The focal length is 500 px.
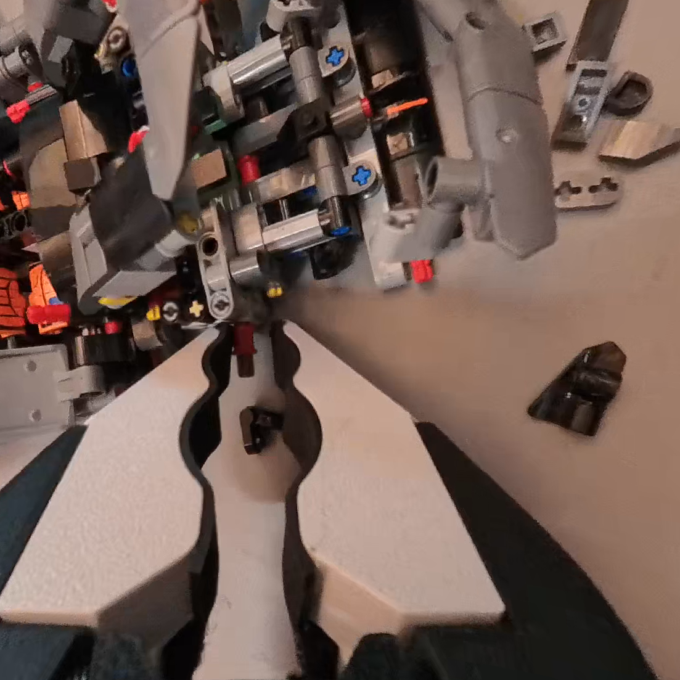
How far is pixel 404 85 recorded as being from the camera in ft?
0.45

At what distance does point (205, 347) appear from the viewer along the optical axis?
0.11 metres

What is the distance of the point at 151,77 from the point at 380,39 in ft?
0.27

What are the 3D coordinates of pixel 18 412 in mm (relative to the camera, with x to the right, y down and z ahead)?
(-84, 19, 115)

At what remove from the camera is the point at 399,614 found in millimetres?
62

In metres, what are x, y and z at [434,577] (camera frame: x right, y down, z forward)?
(0.012, 0.032, 0.068)

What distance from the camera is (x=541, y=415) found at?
0.429 ft

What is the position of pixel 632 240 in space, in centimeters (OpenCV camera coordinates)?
(6.5, -2.2, 13.2)

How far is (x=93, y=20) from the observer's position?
112mm

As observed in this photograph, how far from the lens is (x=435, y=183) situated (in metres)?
0.10

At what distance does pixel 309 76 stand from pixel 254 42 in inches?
1.68

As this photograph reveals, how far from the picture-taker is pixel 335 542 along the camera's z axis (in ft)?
0.23

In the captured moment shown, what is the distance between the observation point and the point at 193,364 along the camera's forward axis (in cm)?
10.7

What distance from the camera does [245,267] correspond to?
0.12 metres
